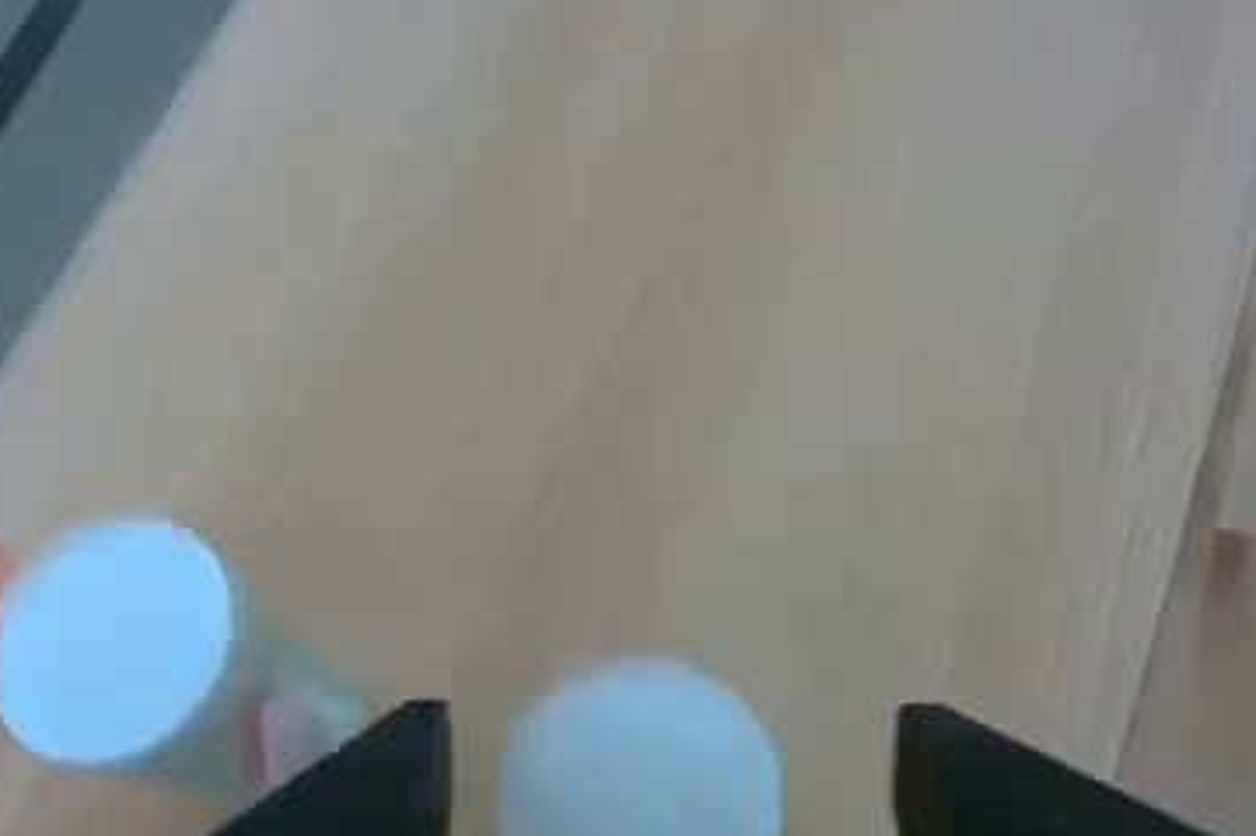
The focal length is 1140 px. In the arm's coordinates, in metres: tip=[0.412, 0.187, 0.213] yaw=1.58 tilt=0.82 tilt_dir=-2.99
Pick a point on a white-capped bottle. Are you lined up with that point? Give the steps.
White-capped bottle: at (638, 802)
Where the gripper would land if it went straight down: (678, 750)
Gap right in the picture ≈ -0.003 m
Gap up in the picture ≈ -0.007 m
Picture right, in the arm's axes = (cos(yaw), sin(yaw)) = (cos(1.58), sin(1.58)) = (-0.009, 1.000)
Picture up, in the arm's axes = (-sin(yaw), cos(yaw)) = (-1.000, -0.009)
Move = gap right × picture right + gap up × picture up = -0.003 × (-0.009, 1.000) + (-0.007) × (-1.000, -0.009) = (0.007, -0.003) m
Target = tip + move = (0.412, 0.187) + (0.007, -0.003) = (0.419, 0.184) m
Distance to move = √(0.007² + (-0.003)²) = 0.008 m
Lined up (within 0.02 m)? 0.008 < 0.02, so yes
